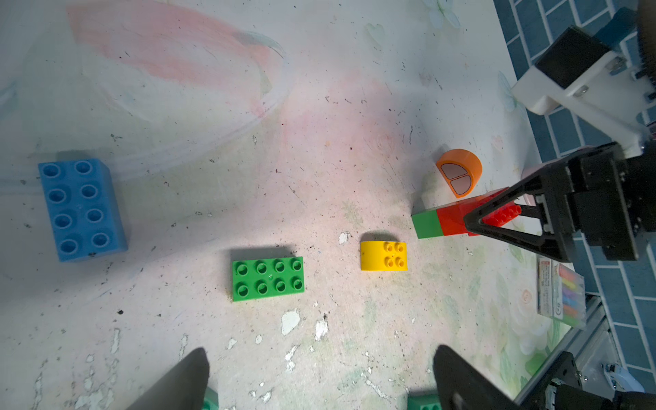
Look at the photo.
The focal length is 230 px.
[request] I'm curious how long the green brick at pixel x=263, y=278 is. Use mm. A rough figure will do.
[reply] roughly 61 mm
